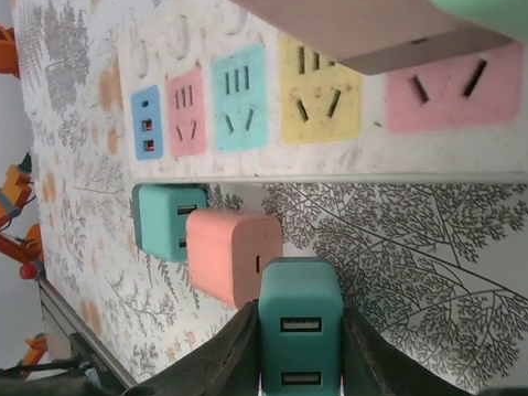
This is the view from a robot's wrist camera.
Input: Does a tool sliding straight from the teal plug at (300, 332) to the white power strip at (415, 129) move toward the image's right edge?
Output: yes
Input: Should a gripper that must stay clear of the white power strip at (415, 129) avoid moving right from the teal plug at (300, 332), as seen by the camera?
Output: yes
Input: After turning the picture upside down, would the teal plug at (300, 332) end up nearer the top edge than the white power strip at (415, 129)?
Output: yes
